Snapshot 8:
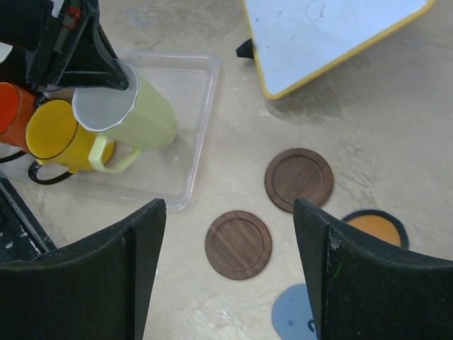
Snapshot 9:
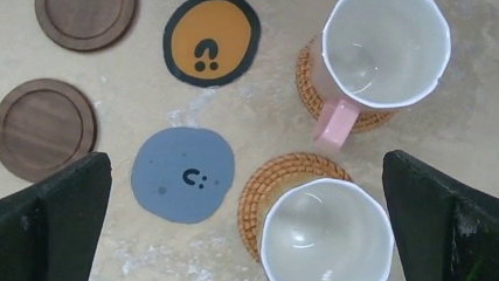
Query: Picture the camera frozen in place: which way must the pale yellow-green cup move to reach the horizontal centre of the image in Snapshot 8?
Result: Right
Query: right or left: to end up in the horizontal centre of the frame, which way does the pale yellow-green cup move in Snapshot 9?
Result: Left
